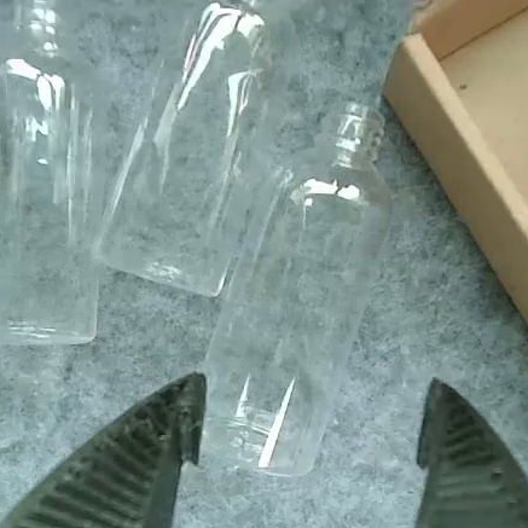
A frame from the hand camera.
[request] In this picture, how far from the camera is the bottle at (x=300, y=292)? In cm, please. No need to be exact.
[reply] roughly 19 centimetres
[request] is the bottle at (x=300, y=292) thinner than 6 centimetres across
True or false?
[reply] true
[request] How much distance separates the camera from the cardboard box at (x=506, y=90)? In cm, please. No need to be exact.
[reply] roughly 18 centimetres
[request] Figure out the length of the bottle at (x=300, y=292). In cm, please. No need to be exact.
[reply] roughly 13 centimetres
